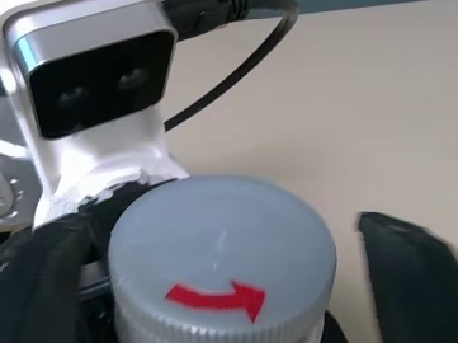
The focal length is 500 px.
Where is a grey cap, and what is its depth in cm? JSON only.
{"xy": [223, 259], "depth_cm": 11.3}
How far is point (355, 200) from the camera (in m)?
0.377
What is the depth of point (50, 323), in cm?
9.5
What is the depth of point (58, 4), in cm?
14.3
